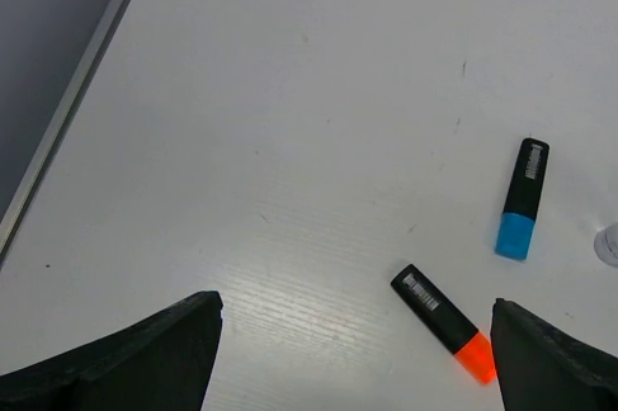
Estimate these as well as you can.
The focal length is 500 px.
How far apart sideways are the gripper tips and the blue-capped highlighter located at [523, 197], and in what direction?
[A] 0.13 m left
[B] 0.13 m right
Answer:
[B]
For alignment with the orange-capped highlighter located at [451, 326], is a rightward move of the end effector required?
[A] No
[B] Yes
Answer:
[B]
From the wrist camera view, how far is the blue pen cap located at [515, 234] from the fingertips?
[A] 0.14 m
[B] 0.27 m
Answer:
[B]
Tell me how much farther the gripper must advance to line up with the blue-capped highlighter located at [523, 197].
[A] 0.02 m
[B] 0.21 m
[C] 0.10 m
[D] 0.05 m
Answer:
[B]
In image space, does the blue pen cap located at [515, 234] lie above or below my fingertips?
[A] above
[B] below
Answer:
[A]
